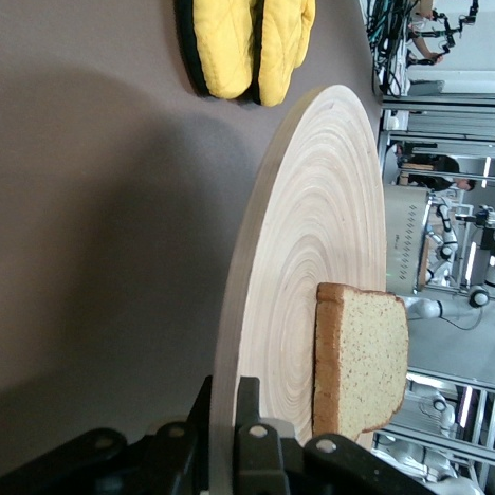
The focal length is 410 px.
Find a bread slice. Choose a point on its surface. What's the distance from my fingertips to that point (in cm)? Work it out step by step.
Where the fingertips would meet: pixel (229, 400), depth ≈ 16.4 cm
Bread slice: pixel (361, 325), depth ≈ 29.7 cm
Ahead = object depth − fingertip depth = 29.7 − 16.4 = 13.3 cm
Right of the fingertips ≈ 8.7 cm
Down from the fingertips ≈ -0.5 cm
Distance = √(ahead² + right² + down²) = √(13.3² + 8.7² + (-0.5)²) = 15.9 cm
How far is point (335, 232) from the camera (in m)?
0.287
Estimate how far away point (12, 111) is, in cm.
13.6
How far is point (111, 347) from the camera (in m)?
0.202
